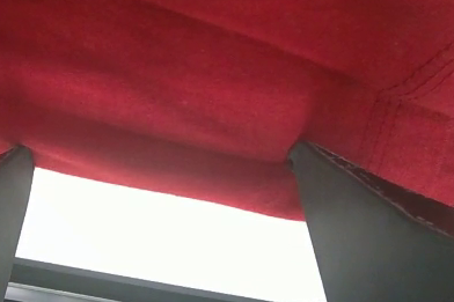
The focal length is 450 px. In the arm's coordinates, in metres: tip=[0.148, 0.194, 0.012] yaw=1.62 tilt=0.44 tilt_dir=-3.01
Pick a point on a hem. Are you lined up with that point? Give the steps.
Hem: pixel (177, 154)
Going straight down, the gripper lands at: (166, 159)
Gap right in the image ≈ 0.003 m
Gap up in the image ≈ 0.002 m
Image right, in the arm's axes = (cos(yaw), sin(yaw)) = (cos(1.62), sin(1.62)) = (-0.049, 0.999)
Image up, in the arm's axes = (-sin(yaw), cos(yaw)) = (-0.999, -0.049)
Move = gap right × image right + gap up × image up = 0.003 × (-0.049, 0.999) + 0.002 × (-0.999, -0.049) = (-0.002, 0.003) m
Target = tip + move = (0.148, 0.194) + (-0.002, 0.003) = (0.146, 0.197) m
Length of the move = √((-0.002)² + 0.003²) = 0.004 m
Lined up (within 0.02 m)? 0.004 < 0.02, so yes
